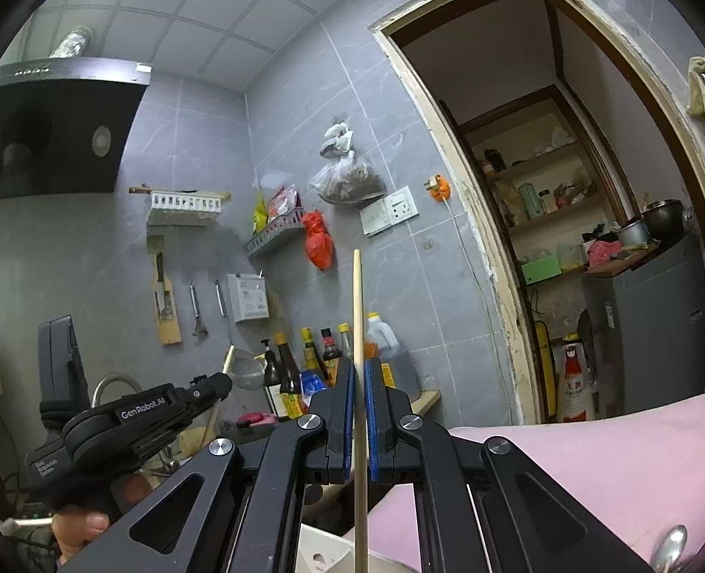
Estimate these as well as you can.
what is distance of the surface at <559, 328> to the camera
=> About 1469 millimeters.
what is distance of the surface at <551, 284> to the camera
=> About 1540 millimeters.
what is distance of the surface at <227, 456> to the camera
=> About 62 millimeters.
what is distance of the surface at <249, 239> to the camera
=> About 1050 millimeters.
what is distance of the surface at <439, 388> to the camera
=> About 710 millimeters.
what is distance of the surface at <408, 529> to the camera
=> About 219 millimeters.
